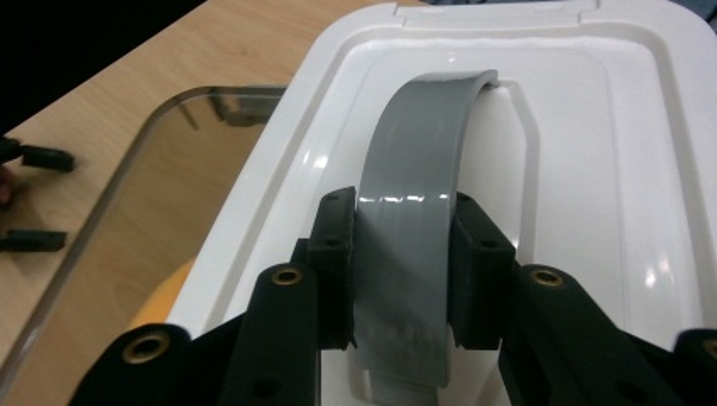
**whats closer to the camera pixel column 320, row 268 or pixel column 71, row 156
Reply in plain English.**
pixel column 320, row 268

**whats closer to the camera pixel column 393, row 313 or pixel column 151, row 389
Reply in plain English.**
pixel column 151, row 389

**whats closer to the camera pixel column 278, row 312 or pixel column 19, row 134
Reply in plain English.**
pixel column 278, row 312

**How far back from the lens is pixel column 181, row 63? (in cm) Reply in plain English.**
I'd estimate 46.2 centimetres.

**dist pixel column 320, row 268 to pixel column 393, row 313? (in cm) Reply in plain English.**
It comes to 2.5 centimetres.

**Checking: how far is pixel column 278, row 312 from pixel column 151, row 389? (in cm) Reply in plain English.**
My estimate is 2.0 centimetres.

